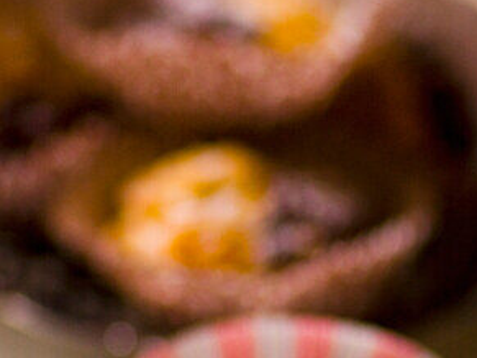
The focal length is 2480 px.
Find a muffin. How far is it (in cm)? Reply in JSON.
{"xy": [236, 232], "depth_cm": 57.7}
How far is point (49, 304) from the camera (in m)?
0.569
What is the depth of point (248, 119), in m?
0.611
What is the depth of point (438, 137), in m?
0.616
